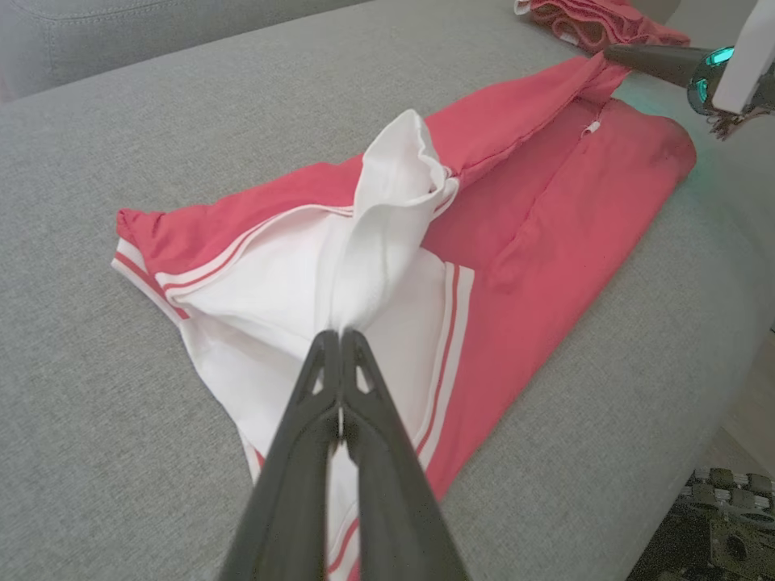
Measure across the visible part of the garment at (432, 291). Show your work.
True size ≈ 14.6 cm
Endpoints: (379, 136), (483, 439)
Apparent size = √((483 − 379)² + (439 − 136)²) = 320 px
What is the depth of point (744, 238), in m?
0.32
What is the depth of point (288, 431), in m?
0.07
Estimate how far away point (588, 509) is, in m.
0.20
